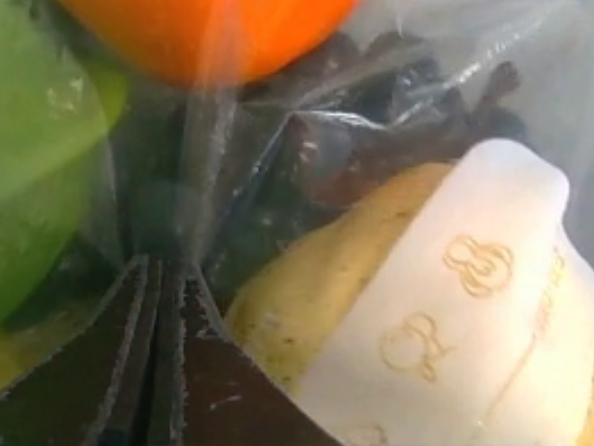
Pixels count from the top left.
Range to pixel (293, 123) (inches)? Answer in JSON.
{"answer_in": 7.1}
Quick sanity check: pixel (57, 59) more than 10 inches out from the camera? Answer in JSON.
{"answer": false}
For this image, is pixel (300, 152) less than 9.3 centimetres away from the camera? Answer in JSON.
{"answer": false}
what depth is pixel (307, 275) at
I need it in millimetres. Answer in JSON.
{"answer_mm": 148}
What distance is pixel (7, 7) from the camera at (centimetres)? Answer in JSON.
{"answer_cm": 12.8}
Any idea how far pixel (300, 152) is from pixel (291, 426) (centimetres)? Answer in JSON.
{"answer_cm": 10.1}
